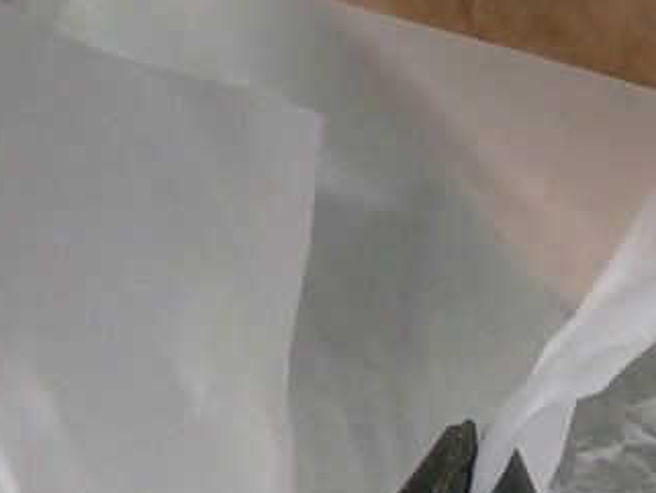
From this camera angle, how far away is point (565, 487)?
22.6cm

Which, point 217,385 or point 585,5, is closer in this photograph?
point 585,5

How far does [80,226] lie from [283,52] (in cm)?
8.0

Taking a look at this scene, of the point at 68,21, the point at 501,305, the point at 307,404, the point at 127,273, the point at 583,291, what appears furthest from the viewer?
the point at 68,21

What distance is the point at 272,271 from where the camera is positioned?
0.266 metres

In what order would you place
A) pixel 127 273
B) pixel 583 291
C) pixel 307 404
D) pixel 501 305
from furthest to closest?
1. pixel 127 273
2. pixel 307 404
3. pixel 501 305
4. pixel 583 291

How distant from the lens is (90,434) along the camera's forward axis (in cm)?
28.3

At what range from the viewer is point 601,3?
22.2cm

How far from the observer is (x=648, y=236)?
0.209 m

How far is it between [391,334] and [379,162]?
0.159ft

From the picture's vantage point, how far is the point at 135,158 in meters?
0.284

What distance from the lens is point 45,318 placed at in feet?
0.943

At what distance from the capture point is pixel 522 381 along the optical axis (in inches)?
9.13

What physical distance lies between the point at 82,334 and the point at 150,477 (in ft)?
0.156

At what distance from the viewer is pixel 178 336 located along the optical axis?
27.5cm

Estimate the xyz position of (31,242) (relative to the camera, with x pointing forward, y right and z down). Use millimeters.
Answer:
(291, -87, 0)

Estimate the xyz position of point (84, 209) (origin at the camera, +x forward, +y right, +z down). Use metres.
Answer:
(0.287, -0.071, -0.010)

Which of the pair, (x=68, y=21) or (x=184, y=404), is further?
(x=68, y=21)

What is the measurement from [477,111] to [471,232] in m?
0.033

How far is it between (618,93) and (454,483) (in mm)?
140

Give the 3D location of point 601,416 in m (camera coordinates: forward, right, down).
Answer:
(0.224, 0.072, 0.045)

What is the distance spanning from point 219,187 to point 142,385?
0.064m
